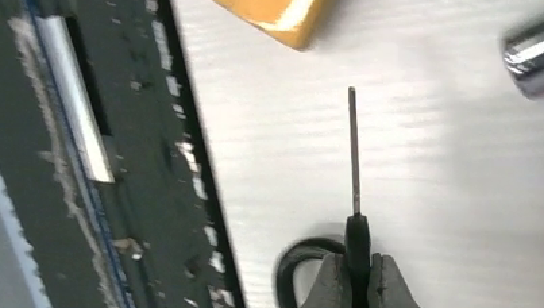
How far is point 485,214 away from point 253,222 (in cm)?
9.2

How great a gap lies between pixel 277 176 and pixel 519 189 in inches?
3.48

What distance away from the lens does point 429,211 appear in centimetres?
19.3

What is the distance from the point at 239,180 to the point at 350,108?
0.194 ft

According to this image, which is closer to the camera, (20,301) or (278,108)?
(278,108)

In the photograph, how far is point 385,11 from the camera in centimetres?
18.1

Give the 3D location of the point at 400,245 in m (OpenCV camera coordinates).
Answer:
(0.046, 0.032, 0.203)

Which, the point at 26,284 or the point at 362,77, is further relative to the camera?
the point at 26,284

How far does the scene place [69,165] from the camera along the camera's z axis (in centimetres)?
27.3

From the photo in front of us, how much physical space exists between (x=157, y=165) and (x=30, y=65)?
0.224 feet

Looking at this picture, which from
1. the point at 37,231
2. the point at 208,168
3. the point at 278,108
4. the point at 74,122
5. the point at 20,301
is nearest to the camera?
the point at 278,108

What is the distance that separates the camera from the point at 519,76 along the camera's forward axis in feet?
0.48

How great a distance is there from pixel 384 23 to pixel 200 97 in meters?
0.08

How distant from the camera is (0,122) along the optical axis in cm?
28.6

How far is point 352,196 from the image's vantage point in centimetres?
20.7

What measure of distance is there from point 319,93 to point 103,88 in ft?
0.32

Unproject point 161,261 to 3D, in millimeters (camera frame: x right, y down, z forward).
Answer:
(-48, 48, 266)

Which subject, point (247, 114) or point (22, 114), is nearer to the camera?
point (247, 114)

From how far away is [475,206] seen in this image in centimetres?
18.3

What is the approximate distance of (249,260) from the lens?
0.24m

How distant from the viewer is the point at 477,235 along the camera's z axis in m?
0.19

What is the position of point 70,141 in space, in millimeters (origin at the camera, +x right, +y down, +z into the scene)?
(-84, -5, 268)

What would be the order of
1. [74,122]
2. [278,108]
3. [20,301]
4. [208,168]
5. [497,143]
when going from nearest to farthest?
1. [497,143]
2. [278,108]
3. [208,168]
4. [74,122]
5. [20,301]
